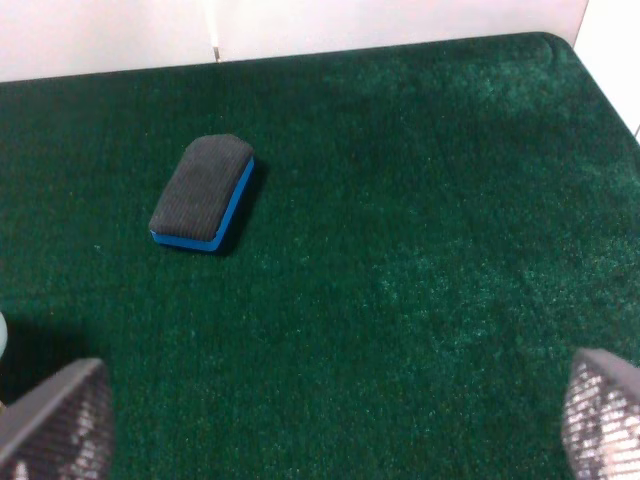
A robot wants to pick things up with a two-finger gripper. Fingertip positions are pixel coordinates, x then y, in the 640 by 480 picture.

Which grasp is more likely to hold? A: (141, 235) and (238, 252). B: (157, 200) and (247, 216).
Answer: B

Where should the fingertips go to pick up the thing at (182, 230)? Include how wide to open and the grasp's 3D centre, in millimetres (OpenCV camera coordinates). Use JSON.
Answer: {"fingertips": [[159, 186], [258, 199]], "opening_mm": 87, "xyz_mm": [-96, -40, 515]}

